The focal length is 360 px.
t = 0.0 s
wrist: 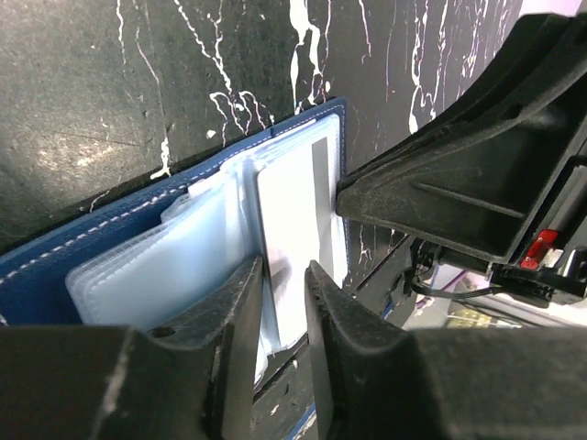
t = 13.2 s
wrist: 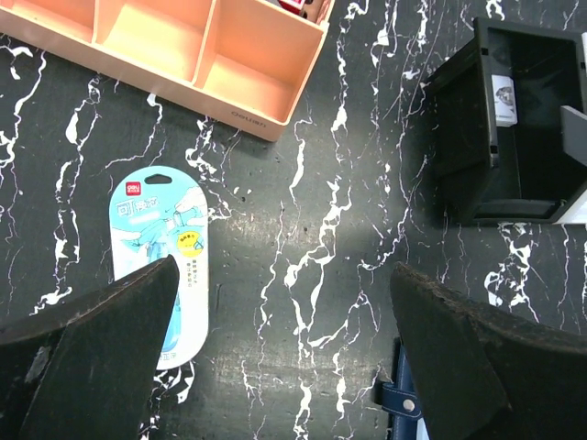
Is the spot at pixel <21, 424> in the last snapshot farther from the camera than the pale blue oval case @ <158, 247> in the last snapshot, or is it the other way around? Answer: the pale blue oval case @ <158, 247> in the last snapshot
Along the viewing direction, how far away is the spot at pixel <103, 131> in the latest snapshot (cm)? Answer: 30.7 centimetres
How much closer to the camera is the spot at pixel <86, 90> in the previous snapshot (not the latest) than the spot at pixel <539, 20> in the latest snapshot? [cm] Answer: 35.4 centimetres
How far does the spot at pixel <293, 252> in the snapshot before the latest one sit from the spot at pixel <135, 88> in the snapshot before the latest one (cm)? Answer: 9.0 centimetres
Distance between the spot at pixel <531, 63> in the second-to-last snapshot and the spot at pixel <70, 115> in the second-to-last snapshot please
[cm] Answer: 17.7 centimetres
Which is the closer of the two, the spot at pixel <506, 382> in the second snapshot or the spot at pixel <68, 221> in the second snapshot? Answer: the spot at pixel <506, 382> in the second snapshot
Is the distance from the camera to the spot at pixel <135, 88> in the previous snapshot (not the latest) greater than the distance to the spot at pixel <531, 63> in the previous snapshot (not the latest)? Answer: no
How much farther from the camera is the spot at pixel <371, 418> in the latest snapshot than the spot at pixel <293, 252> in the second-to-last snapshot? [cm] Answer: 17.0 centimetres
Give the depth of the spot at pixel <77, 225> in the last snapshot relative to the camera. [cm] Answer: 29.3 centimetres
